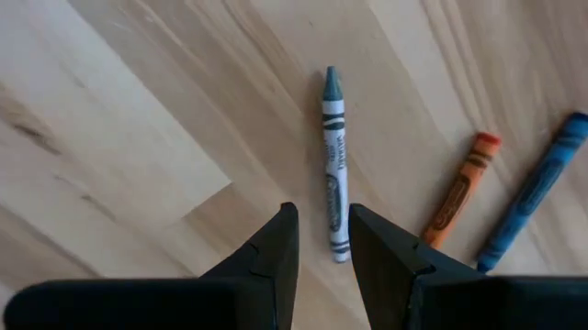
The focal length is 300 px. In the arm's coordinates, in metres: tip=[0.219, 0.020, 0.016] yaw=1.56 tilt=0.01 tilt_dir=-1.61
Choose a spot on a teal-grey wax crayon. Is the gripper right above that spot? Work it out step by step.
Teal-grey wax crayon: pixel (334, 162)
Where the gripper would land: (323, 184)
Offset right in the image ~ 0.004 m
Offset up in the image ~ 0.012 m
Image right, in the arm's axes = (cos(yaw), sin(yaw)) = (cos(1.56), sin(1.56)) = (0.011, 1.000)
Image up, in the arm's axes = (-sin(yaw), cos(yaw)) = (-1.000, 0.011)
Move = offset right * image right + offset up * image up = 0.004 * (0.011, 1.000) + 0.012 * (-1.000, 0.011) = (-0.012, 0.004) m
New position = tip + move = (0.219, 0.020) + (-0.012, 0.004) = (0.207, 0.024) m
Distance to move = sqrt((-0.012)**2 + 0.004**2) = 0.013 m
Lined up (within 0.02 m)? 0.013 < 0.02, so yes
